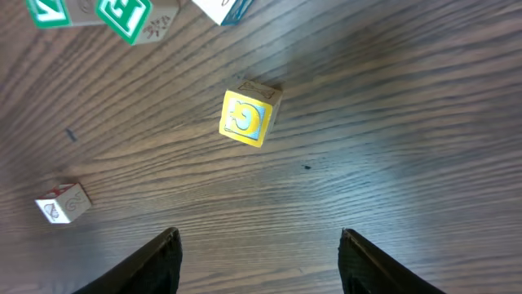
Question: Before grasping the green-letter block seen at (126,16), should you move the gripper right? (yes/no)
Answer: no

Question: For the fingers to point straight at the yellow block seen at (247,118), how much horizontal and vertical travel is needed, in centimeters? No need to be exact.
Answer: 1 cm to the left / 2 cm up

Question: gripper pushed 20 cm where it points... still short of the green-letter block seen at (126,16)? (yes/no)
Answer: no

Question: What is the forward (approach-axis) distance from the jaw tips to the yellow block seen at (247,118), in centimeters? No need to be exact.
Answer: approximately 8 cm

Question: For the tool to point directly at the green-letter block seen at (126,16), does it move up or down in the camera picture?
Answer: up

